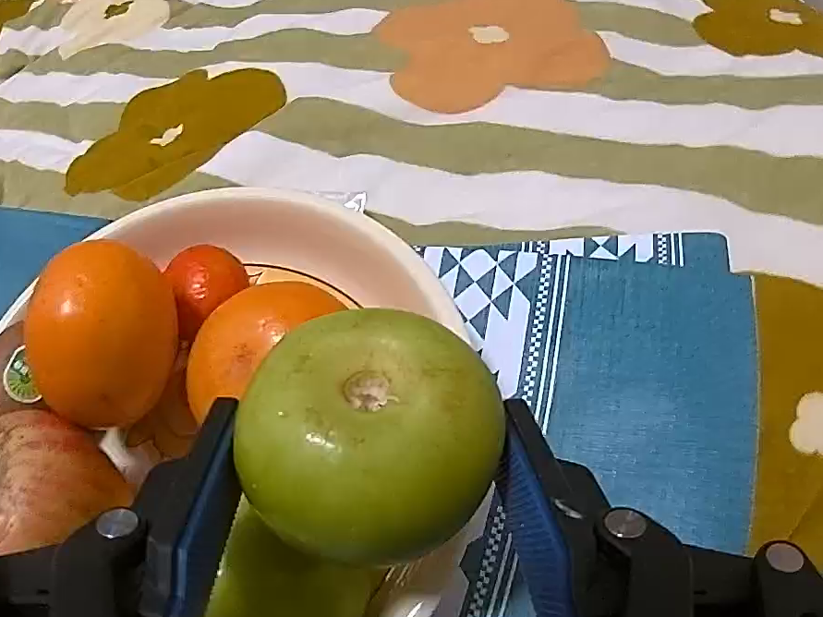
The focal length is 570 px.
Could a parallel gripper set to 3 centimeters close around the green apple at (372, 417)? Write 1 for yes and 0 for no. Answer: 0
